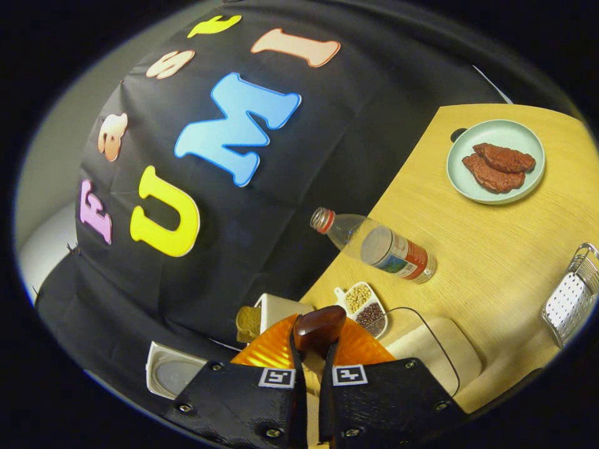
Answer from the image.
Prompt: Estimate the camera's range to point (360, 302). (Unit: cm) No need to be exact. Number only.
Response: 35

Prompt: Work out how far point (372, 356) is from point (357, 338). (Unit: cm) No need to be exact. Number only.
Response: 2

Prompt: How far does point (327, 88) sit from point (360, 302) (cm)? No need to be exact. Number only.
Response: 63

Prompt: Need to know the nearer one: point (191, 239) or point (372, 356).
Response: point (372, 356)

Prompt: Distance to point (327, 88) exceeds distance to point (357, 338) by how much (cm)? No need to be exact. Number only.
Response: 36

Prompt: Estimate the camera's range to point (313, 140). (Unit: cm) No need to be exact. Number only.
Response: 51

Prompt: Find the distance between point (301, 126) and the camera. (Unit: cm) No need to be exact. Number only.
Response: 50

Prompt: Not the pixel distance, the real one: how far is point (301, 126) from point (191, 239) (cm)? No need to be exact. Number only.
Response: 53

